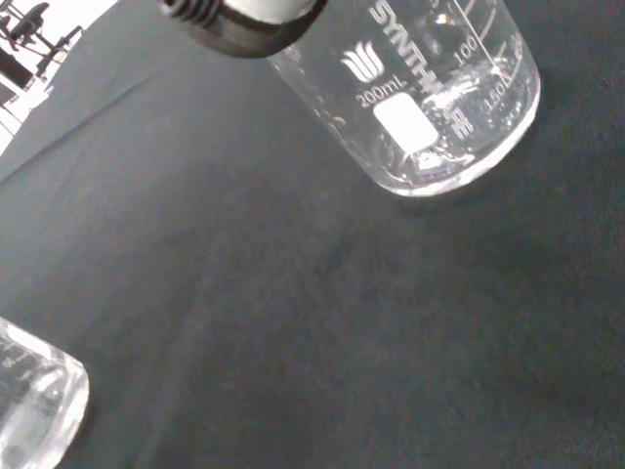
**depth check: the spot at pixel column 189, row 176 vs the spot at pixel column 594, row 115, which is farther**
The spot at pixel column 189, row 176

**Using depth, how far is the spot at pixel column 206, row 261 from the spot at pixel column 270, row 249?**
4.0 cm

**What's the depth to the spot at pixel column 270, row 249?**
23.7 cm

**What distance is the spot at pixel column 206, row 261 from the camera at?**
26.2 cm

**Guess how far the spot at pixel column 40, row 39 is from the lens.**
311.9 cm

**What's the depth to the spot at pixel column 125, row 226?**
33.9 cm

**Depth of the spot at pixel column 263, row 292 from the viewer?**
22.3 cm

